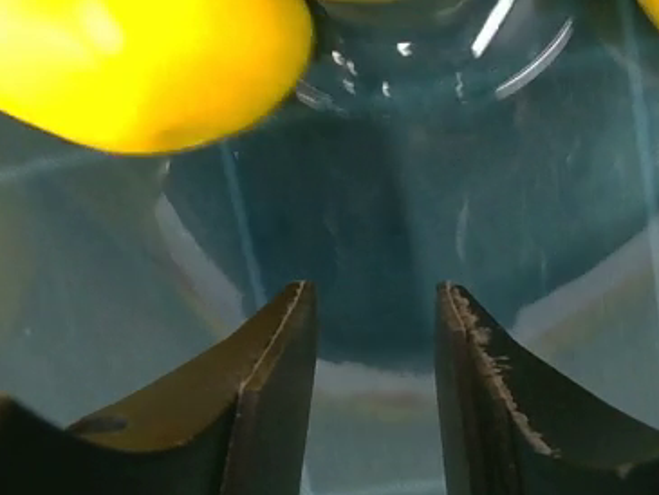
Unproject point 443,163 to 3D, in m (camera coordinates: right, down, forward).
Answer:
(0.029, -0.021, 0.178)

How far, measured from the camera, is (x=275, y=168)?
18.5cm

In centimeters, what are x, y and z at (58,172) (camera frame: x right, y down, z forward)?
(-7.3, -2.0, 19.6)

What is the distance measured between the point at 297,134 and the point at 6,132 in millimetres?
80

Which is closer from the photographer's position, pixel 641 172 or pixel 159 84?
pixel 159 84

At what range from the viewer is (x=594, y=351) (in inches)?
7.19

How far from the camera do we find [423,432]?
7.71 inches

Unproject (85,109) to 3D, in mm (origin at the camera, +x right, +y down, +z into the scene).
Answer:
(-48, -27, 143)

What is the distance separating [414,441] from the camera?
19.7 centimetres

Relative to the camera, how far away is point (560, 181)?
0.571 ft

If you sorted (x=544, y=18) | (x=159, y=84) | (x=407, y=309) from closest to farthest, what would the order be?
(x=159, y=84) < (x=544, y=18) < (x=407, y=309)

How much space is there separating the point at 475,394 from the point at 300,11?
9.1 cm

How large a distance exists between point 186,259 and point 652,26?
13.3 cm

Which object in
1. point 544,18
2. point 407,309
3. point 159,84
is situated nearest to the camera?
point 159,84

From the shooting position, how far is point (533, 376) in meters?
0.092

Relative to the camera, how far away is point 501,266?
0.181m

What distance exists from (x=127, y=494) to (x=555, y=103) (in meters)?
0.148

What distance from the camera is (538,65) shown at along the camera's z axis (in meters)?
0.168

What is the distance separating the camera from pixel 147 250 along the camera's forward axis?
0.197 m

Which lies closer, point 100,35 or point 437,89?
point 100,35

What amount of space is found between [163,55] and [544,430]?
10.1 cm

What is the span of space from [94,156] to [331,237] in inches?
2.64
